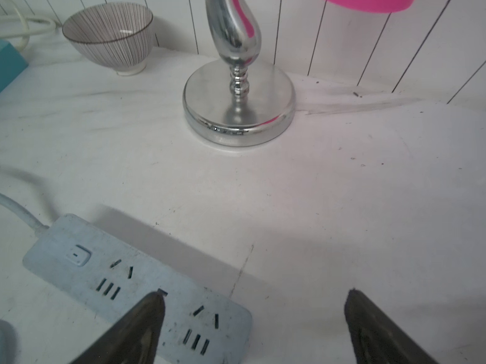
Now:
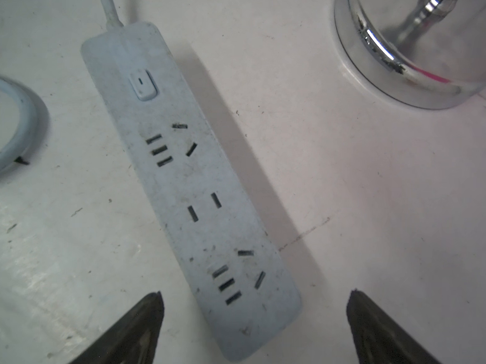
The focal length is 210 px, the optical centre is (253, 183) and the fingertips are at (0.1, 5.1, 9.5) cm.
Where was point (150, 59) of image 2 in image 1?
[76, 236]
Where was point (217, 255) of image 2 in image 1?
[180, 326]
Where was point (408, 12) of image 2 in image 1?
[230, 99]
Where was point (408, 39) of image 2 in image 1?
[242, 108]
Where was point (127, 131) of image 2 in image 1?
[80, 293]
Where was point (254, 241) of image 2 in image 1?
[200, 299]
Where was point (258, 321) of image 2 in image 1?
[229, 348]
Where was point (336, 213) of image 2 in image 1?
[255, 238]
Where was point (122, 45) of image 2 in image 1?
[52, 240]
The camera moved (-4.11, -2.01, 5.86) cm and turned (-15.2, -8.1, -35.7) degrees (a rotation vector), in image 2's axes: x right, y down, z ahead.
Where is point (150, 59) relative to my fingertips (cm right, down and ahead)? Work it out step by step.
Match in image 1: (76, 236)
Lens distortion: small, but non-square pixels can throw off triangulation
Depth by eye ≈ 11.2 cm
Right of the camera ≈ -5.5 cm
Down from the camera ≈ -6.2 cm
From the fingertips = (right, down, depth) - fingertips = (-5.5, -6.2, 11.2) - (0.1, 5.1, 9.5) = (-5.6, -11.3, 1.7) cm
Between the fingers? no
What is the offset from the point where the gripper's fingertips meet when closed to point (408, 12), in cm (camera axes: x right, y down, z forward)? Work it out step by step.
Match in image 1: (230, 99)
Lens distortion: small, but non-square pixels can throw off triangulation
Depth by eye ≈ 17.0 cm
Right of the camera ≈ 12.7 cm
Down from the camera ≈ -13.0 cm
From the fingertips = (right, down, depth) - fingertips = (12.7, -13.0, 17.0) - (0.1, 5.1, 9.5) = (12.6, -18.1, 7.5) cm
Between the fingers? no
